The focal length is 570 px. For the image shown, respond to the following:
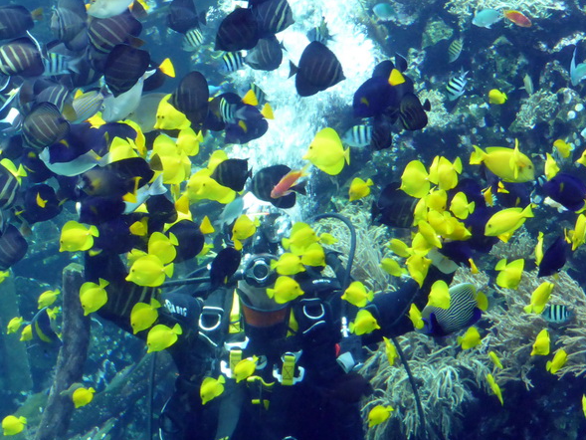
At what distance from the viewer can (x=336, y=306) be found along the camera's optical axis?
3580mm

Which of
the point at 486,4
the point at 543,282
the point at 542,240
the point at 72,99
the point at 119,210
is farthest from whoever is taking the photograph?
the point at 486,4

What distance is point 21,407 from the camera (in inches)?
264

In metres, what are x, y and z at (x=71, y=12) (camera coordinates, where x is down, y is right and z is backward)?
(-1.42, -1.51, -3.67)

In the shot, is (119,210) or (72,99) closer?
(119,210)

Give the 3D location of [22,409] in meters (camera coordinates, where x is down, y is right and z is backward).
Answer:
(2.26, -3.22, -6.61)

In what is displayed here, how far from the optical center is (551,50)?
648cm

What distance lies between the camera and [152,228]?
3265 millimetres

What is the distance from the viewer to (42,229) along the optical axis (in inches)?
314

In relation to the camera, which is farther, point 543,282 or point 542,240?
point 542,240

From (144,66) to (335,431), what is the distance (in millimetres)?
2377

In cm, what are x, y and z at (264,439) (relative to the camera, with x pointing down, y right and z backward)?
(121, -18, -329)

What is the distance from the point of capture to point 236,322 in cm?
343

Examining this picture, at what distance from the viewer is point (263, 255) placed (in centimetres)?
339

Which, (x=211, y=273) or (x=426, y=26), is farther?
(x=426, y=26)

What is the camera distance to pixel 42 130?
120 inches

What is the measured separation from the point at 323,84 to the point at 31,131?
1.83 meters

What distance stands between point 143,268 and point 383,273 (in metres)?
2.52

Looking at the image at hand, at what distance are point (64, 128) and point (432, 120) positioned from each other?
424cm

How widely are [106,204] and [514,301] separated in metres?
3.45

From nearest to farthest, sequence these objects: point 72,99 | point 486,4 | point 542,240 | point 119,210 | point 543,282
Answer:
point 119,210 < point 72,99 < point 543,282 < point 542,240 < point 486,4

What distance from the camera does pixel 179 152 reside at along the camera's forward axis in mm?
3445

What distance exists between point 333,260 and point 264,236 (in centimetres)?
53
